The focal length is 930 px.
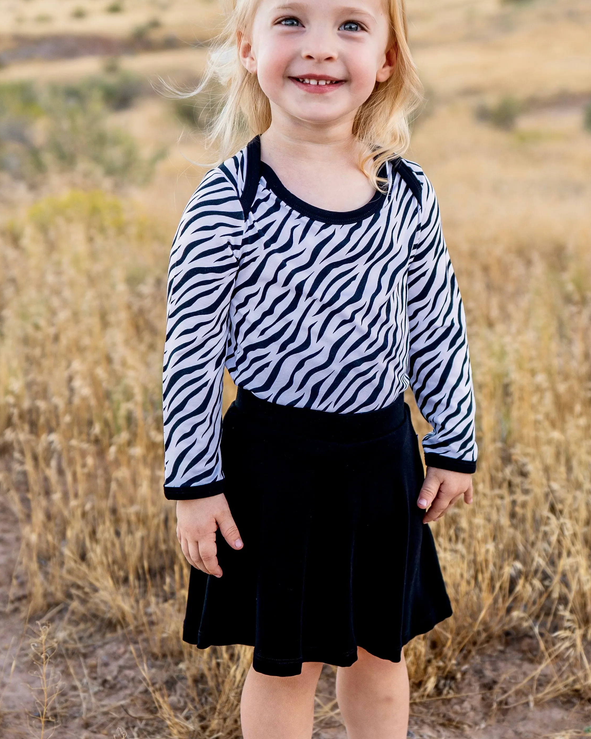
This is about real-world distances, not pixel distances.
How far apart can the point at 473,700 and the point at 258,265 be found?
1.53m

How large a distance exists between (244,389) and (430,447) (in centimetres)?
42

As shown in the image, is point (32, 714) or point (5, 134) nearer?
point (32, 714)

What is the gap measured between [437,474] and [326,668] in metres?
1.21

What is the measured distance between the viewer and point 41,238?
224 inches

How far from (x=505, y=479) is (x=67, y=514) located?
152cm

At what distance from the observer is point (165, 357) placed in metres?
1.63

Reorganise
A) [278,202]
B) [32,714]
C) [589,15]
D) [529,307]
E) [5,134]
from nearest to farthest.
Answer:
1. [278,202]
2. [32,714]
3. [529,307]
4. [5,134]
5. [589,15]

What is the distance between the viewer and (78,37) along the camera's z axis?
29776 mm

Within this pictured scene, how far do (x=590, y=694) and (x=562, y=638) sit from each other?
0.22 meters

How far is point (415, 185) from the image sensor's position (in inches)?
70.9

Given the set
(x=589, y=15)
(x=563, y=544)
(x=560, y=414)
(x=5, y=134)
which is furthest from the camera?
(x=589, y=15)

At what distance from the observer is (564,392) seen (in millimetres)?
3776

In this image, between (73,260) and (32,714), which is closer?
(32,714)

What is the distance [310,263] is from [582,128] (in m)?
14.8

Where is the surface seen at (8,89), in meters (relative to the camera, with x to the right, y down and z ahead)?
(-3.56, -3.48, 11.45)

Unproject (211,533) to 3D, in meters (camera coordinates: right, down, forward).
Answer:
(-0.15, 0.29, 1.68)

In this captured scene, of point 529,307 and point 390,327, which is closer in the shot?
point 390,327

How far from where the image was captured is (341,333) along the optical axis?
168 centimetres

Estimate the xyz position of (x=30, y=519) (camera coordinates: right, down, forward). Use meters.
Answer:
(-0.96, 0.54, 3.39)

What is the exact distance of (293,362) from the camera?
5.50 ft

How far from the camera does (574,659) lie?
2640mm

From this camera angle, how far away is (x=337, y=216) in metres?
1.67
